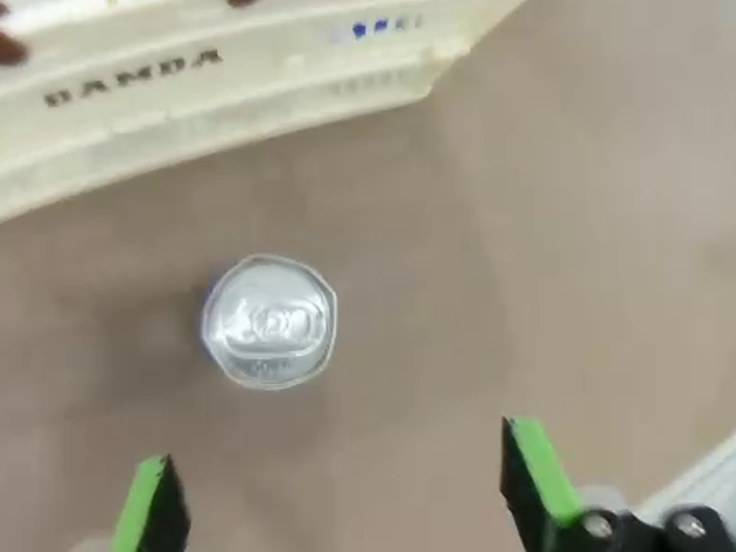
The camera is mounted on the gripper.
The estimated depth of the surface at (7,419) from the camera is 30.0 cm.
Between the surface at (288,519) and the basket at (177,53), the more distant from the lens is the surface at (288,519).
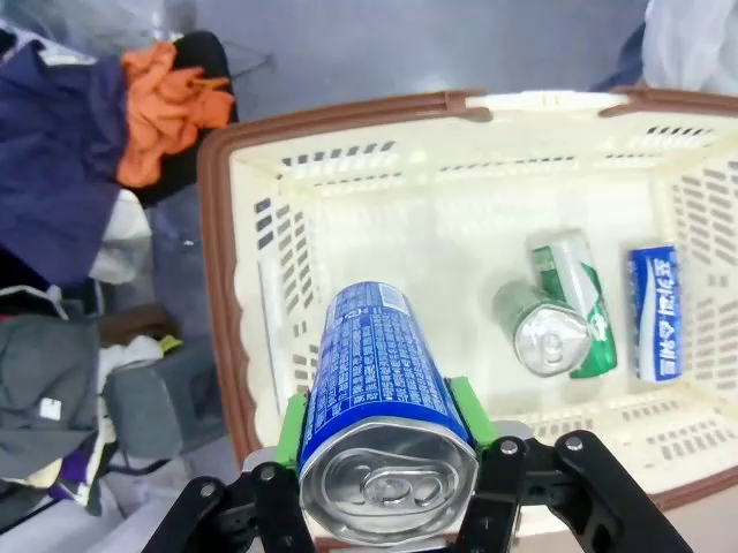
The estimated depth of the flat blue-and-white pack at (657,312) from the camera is 32.2 cm.
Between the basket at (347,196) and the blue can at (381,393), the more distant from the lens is the basket.
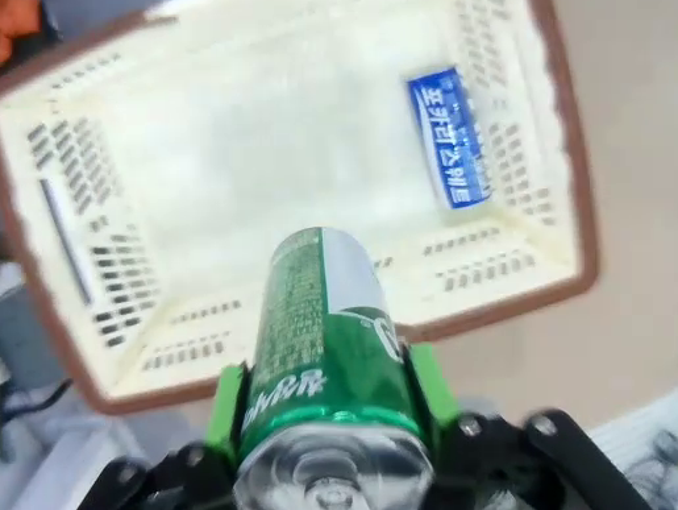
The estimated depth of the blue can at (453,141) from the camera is 41.9 cm.
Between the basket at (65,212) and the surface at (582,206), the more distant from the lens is the basket at (65,212).
